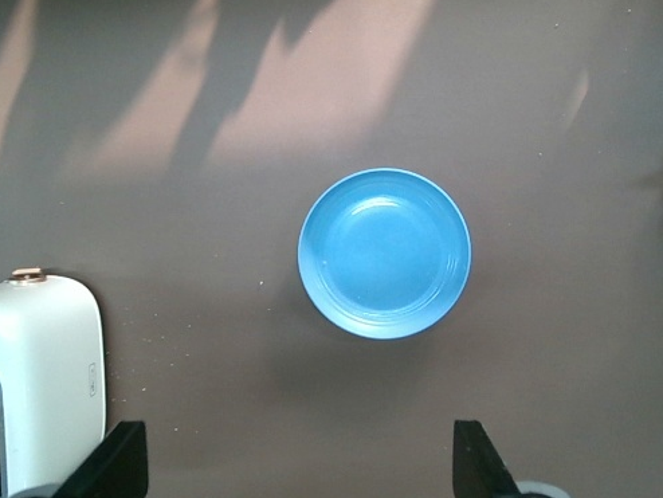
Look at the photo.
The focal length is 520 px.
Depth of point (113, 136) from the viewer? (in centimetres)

Roughly 61.5 centimetres

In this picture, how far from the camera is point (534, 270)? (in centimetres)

Roughly 62.4 centimetres

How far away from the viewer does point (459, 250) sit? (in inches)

Roughly 23.7 inches

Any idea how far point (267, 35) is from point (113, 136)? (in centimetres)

Roughly 21.9 centimetres

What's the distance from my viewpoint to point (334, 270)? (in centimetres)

Roughly 62.1 centimetres

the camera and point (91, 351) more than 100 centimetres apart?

No

